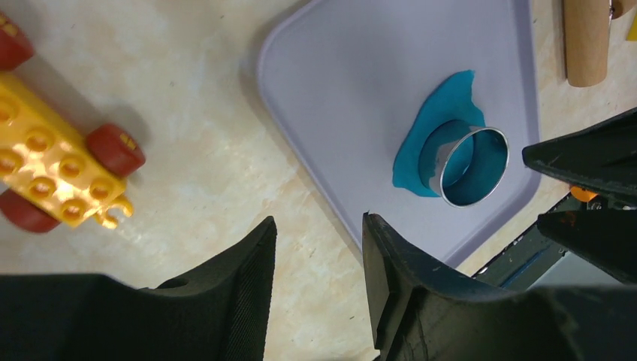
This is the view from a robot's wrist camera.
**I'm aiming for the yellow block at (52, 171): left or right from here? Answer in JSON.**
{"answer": "left"}

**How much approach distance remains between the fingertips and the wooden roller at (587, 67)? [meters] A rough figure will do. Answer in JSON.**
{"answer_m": 0.20}

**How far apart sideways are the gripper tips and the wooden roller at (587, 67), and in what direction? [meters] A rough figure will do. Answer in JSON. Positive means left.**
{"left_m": -0.25}

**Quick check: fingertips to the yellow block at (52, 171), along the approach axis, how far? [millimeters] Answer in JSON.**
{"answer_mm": 15}

